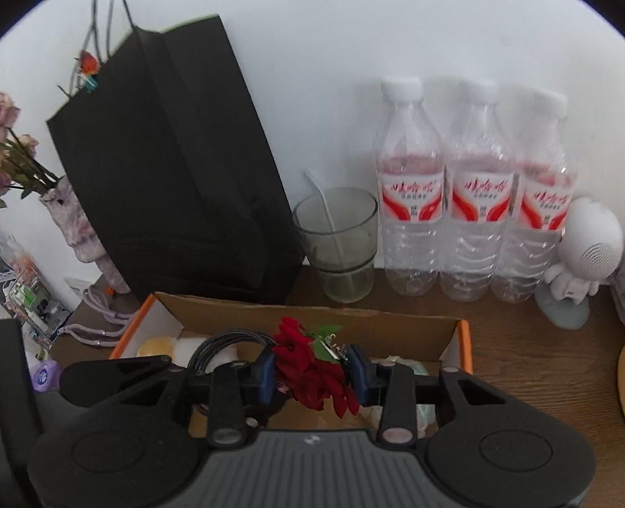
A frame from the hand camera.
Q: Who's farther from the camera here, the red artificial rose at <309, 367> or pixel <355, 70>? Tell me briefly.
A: I think pixel <355, 70>.
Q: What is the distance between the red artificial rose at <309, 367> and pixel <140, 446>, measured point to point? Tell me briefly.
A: Approximately 0.086m.
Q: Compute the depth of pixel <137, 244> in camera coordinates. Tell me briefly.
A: Approximately 0.306m.
